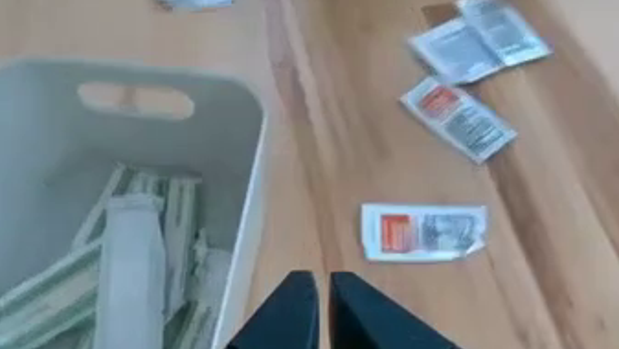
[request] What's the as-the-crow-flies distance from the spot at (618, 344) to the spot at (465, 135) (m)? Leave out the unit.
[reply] 0.130
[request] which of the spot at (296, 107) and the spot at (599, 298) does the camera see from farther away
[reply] spot at (296, 107)
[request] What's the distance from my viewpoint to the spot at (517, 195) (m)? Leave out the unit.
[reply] 0.321
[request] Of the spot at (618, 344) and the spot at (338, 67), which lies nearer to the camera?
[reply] spot at (618, 344)
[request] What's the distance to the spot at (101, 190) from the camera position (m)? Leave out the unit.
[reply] 0.311
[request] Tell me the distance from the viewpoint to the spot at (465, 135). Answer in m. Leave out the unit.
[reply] 0.340
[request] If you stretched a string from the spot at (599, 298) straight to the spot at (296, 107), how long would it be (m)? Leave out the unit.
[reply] 0.189
